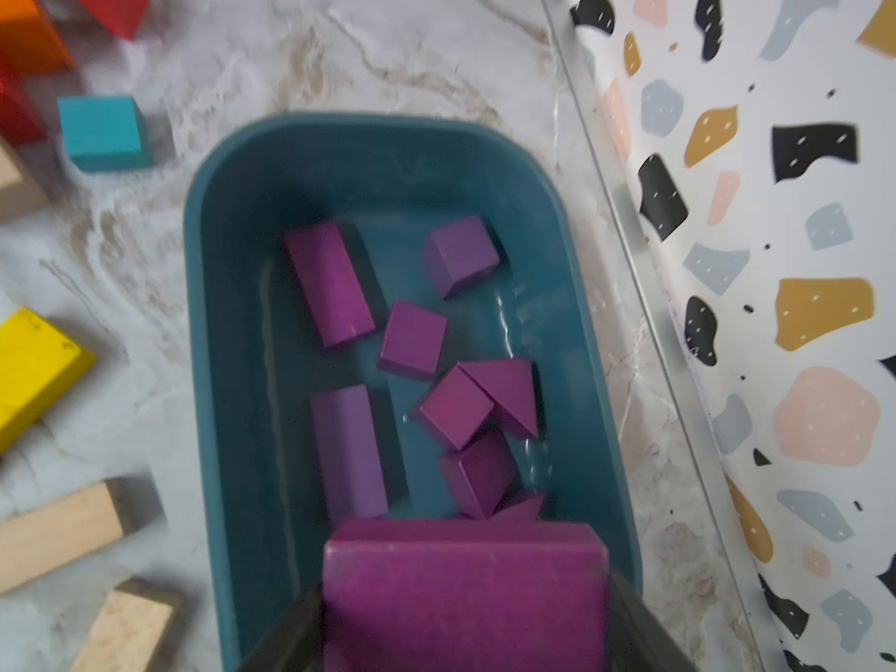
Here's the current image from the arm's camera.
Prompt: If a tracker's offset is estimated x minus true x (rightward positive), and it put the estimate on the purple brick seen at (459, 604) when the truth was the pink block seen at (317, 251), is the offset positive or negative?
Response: Positive.

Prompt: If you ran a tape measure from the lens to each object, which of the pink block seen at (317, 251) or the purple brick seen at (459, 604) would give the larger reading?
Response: The pink block.

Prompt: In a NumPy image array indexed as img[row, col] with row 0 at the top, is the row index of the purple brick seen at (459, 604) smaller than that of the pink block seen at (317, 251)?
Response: No.

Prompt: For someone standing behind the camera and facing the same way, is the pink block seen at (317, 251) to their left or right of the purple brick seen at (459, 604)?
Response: Left.

